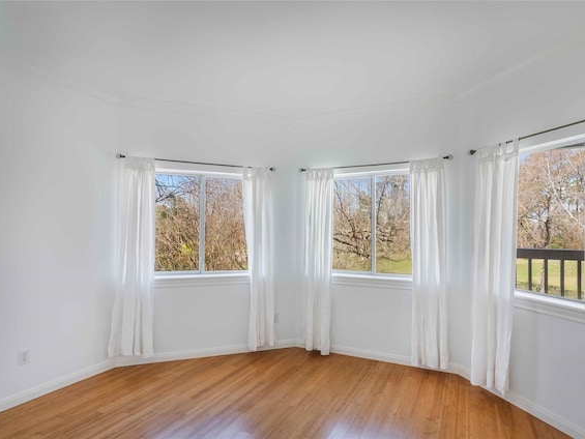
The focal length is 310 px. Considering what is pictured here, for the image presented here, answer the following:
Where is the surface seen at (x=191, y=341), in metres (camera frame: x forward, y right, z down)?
(3.53, -1.12, 1.35)

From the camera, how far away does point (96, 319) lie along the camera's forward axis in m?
3.19

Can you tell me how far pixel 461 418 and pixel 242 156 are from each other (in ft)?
10.6

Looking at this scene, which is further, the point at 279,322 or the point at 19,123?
the point at 279,322

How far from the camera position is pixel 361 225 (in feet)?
12.1

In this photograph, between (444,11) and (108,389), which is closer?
(444,11)

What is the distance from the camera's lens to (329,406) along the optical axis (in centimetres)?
253

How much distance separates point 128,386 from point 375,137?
11.4ft

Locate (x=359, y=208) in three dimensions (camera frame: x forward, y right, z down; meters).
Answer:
(3.69, 0.80, -0.13)

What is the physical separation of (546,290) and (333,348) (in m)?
2.17

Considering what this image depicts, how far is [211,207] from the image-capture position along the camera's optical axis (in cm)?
374

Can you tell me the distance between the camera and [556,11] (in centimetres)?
187

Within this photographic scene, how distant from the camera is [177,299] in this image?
350 centimetres

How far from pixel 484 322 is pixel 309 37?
270 centimetres

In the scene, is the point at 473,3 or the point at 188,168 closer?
the point at 473,3

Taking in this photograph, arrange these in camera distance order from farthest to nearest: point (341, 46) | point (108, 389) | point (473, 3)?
1. point (108, 389)
2. point (341, 46)
3. point (473, 3)

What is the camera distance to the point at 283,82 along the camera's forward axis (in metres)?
2.89

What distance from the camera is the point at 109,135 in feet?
10.8

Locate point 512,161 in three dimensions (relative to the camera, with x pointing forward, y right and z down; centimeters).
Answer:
(250, 180, -48)

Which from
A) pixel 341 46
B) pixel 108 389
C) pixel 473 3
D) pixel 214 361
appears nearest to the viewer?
pixel 473 3

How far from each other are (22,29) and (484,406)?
14.5ft

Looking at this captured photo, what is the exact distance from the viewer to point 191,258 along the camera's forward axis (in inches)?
145

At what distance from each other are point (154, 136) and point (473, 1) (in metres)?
3.05
